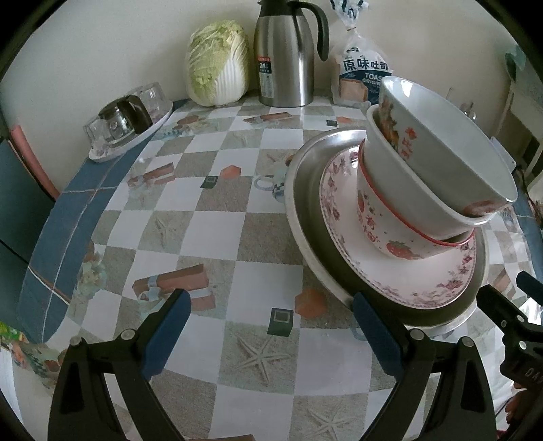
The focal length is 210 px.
**Question:** between the pink floral plate seen at 390,271 and the steel thermos jug seen at 285,58 which is further from camera
Use a full sentence.
**Answer:** Comparing the pink floral plate seen at 390,271 with the steel thermos jug seen at 285,58, the object at greater depth is the steel thermos jug.

**Question:** How far does the steel thermos jug seen at 285,58 sit from the steel plate seen at 305,217? No need to be exact. Use a full sentence.
**Answer:** In the real scene, the steel plate seen at 305,217 and the steel thermos jug seen at 285,58 are separated by 14 inches, point to point.

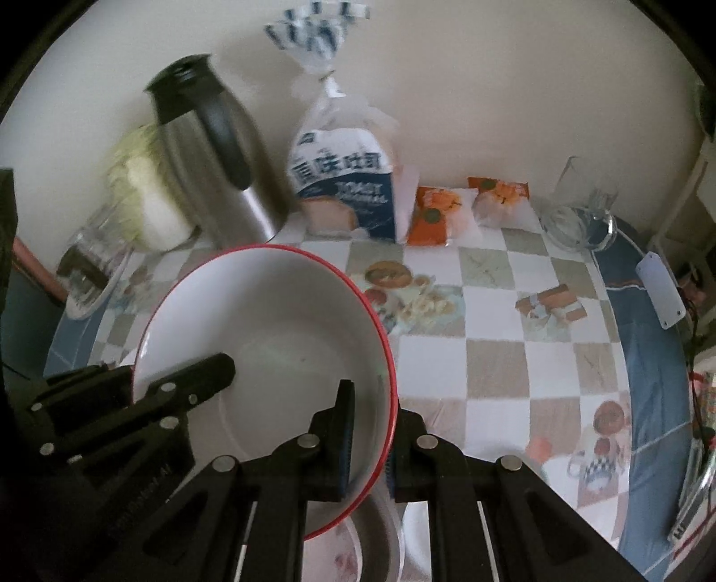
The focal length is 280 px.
**Question:** between the spot at pixel 402,143 and the shallow dish seen at 381,528 which is further from camera
Use a full sentence.
**Answer:** Comparing the spot at pixel 402,143 with the shallow dish seen at 381,528, the object at greater depth is the spot at pixel 402,143.

**Question:** How far does the spot at pixel 402,143 sit from the shallow dish seen at 381,528? No need to be exact. Use a full sentence.
**Answer:** In the real scene, the shallow dish seen at 381,528 and the spot at pixel 402,143 are separated by 16 inches, point to point.

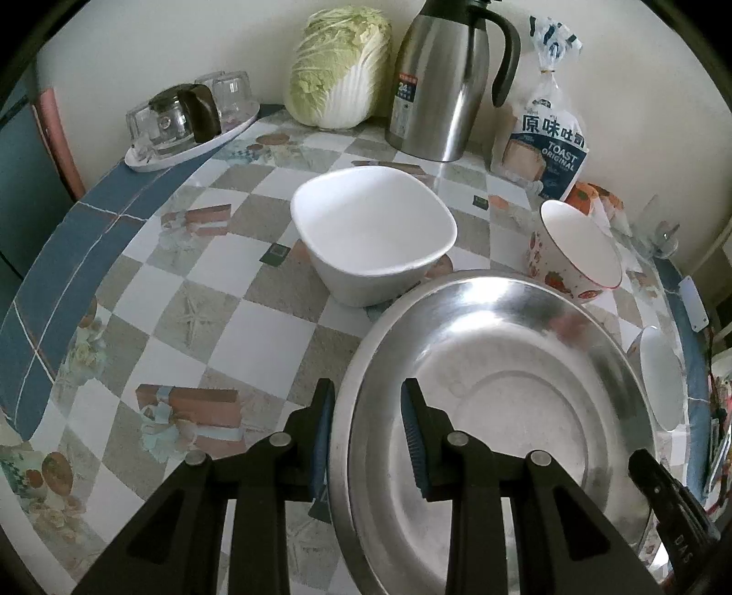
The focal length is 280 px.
**Question:** between the white square bowl seen at 373,233 and the big steel basin seen at 503,389 which is further from camera
Use a full sentence.
**Answer:** Comparing the white square bowl seen at 373,233 with the big steel basin seen at 503,389, the object at greater depth is the white square bowl.

**Question:** How far does the white square bowl seen at 373,233 sit from the spot at pixel 469,385? No need to be exact. Use a full sentence.
**Answer:** In the real scene, the spot at pixel 469,385 and the white square bowl seen at 373,233 are separated by 6 inches, point to point.

